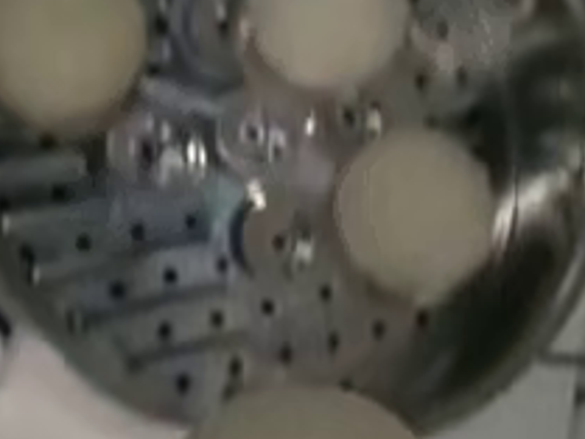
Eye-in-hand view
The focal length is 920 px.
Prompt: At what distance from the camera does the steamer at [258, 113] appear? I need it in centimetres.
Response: 43.9 centimetres

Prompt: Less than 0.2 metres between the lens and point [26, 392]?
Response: no

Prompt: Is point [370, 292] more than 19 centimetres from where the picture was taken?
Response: yes

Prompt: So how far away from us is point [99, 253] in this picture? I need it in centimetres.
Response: 39.6 centimetres

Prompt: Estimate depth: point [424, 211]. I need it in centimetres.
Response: 41.6 centimetres

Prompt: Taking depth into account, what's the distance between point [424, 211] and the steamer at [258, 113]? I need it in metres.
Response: 0.091 metres

